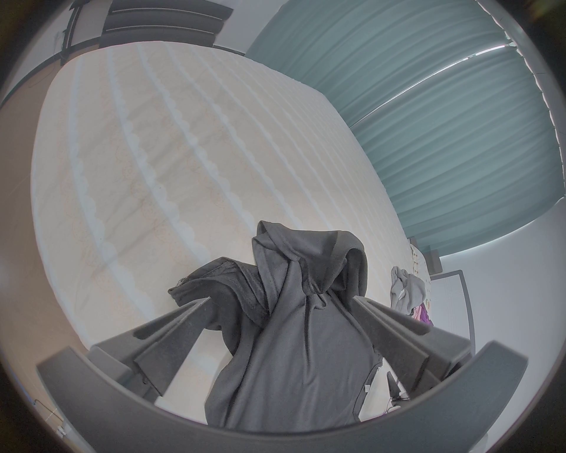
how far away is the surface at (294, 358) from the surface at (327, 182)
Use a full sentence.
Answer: Going straight from the surface at (327, 182) to the surface at (294, 358) covers 14.8in.
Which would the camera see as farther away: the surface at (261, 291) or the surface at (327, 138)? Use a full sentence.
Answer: Comparing the surface at (261, 291) with the surface at (327, 138), the object at greater depth is the surface at (327, 138).
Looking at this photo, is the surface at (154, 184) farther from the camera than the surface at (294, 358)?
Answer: no
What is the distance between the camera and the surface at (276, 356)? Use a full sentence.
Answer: The depth at the surface at (276, 356) is 6.1in.
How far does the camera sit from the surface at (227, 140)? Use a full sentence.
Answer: Relative to the camera, the surface at (227, 140) sits at a depth of 8.6in.
